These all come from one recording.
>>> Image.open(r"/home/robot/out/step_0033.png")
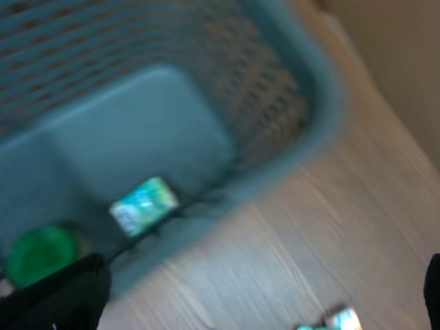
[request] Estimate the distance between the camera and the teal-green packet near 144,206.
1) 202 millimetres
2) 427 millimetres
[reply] 2) 427 millimetres
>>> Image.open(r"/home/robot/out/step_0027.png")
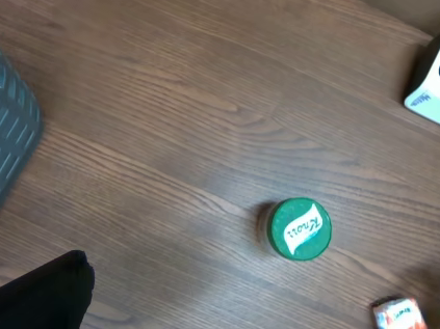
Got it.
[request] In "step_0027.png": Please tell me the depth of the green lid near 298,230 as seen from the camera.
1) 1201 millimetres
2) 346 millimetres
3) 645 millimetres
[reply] 2) 346 millimetres
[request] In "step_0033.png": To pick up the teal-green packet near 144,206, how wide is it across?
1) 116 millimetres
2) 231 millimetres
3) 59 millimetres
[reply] 3) 59 millimetres
